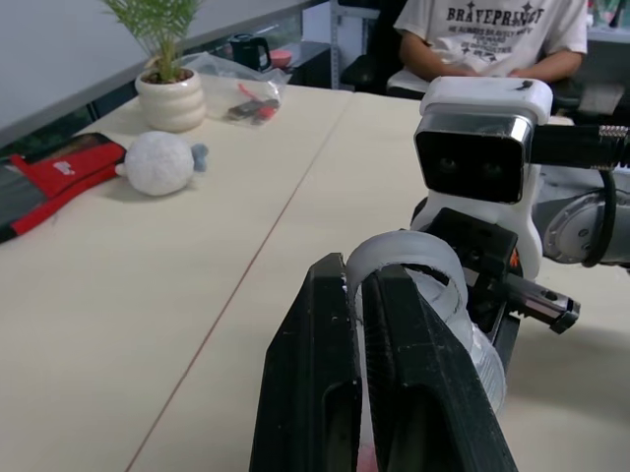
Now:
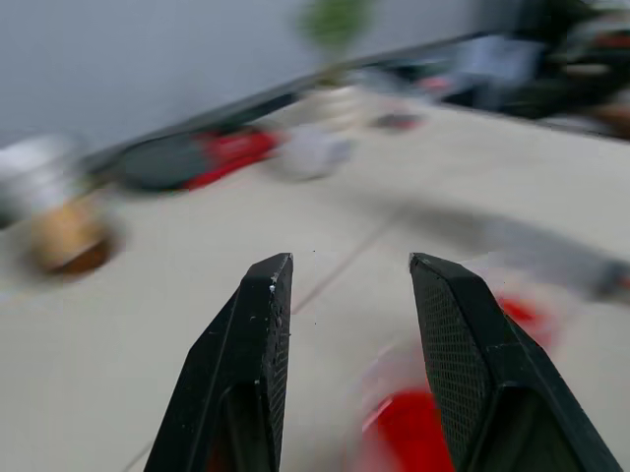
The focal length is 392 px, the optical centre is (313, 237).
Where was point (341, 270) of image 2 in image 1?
[232, 297]
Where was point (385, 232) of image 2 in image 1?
[271, 240]
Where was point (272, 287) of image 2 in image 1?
on the gripper
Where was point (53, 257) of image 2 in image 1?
out of view
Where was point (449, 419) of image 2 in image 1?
on the gripper
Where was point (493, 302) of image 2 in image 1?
on the gripper
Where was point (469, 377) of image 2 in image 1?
on the gripper
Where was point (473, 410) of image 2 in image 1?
on the gripper
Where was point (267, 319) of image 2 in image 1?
on the gripper
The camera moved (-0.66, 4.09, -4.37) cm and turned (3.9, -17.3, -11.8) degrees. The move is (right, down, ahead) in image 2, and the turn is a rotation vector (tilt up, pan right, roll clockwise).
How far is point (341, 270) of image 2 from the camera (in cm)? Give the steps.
Match in image 1: (232, 297)
Lens distortion: small
With the camera's turn undone = (232, 297) rotated by (-3.9, 17.3, 11.8) degrees = (337, 317)
Parallax in y = 317 − 270 = 47 px
Pixels from centre = 317 − 237 = 80 px
Depth = (focal length × move down − pixels from centre × move ahead) ÷ parallax = (392 × 4.09 − 80 × (-4.37)) ÷ 47 = (1603.28 − (-349.6)) ÷ 47 = 1952.88 ÷ 47 = 41.6 cm
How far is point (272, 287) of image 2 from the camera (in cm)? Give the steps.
Match in image 1: it moves with the camera, so can't triangulate
Estimated depth ≈ 7.7 cm
